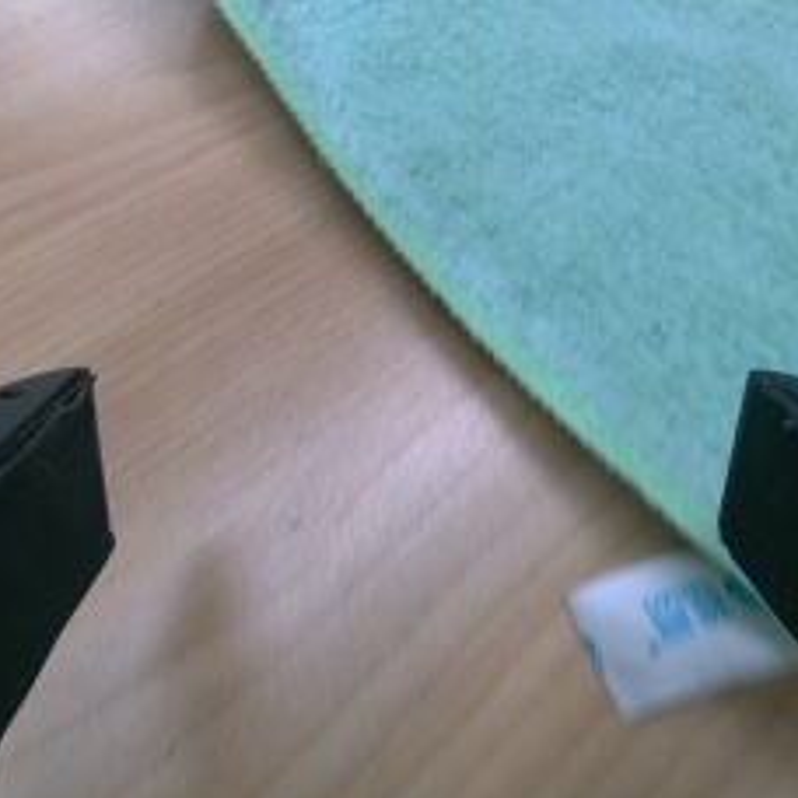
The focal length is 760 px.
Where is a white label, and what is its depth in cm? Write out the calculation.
Pixel: (677, 631)
Edge pixels: (662, 558), (707, 691)
Apparent size = √((707 − 662)² + (691 − 558)²) = 140 px
Actual size ≈ 2.1 cm
Depth = focal length × actual size ÷ apparent size = 760 × 2.1 ÷ 140 = 11.4 cm
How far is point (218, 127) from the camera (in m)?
0.165
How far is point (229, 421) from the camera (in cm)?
13.7
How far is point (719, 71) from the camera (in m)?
0.169
